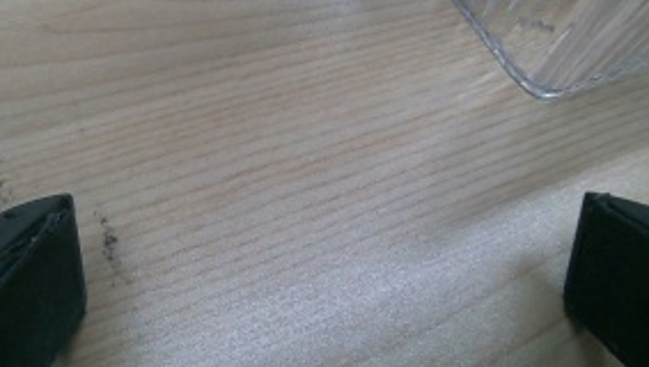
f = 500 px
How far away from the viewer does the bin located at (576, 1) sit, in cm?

11 cm

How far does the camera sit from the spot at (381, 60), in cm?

13 cm

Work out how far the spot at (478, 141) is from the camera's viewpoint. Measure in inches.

5 in

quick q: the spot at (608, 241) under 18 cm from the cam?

Yes

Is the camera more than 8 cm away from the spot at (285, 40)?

Yes

